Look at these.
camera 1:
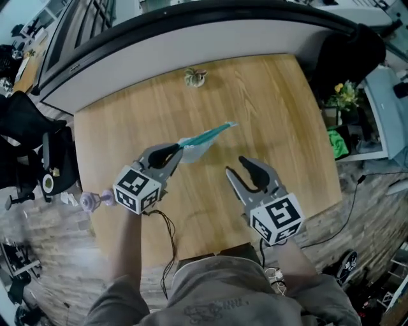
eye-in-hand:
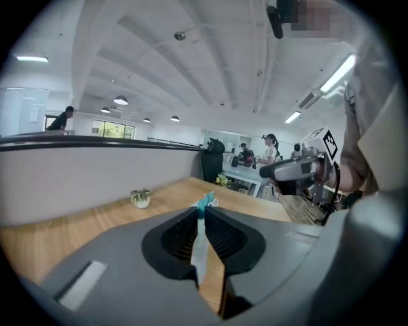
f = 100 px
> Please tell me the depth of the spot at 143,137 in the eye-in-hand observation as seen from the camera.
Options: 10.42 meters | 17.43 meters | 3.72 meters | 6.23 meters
6.23 meters
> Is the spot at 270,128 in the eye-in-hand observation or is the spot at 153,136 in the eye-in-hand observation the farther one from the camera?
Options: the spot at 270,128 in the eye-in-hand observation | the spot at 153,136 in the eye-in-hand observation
the spot at 153,136 in the eye-in-hand observation
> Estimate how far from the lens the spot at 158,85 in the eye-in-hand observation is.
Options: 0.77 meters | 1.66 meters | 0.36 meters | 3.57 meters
3.57 meters
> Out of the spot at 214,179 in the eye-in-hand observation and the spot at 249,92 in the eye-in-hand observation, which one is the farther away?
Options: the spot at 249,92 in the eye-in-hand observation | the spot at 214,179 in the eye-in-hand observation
the spot at 249,92 in the eye-in-hand observation
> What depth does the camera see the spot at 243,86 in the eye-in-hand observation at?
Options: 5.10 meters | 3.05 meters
3.05 meters
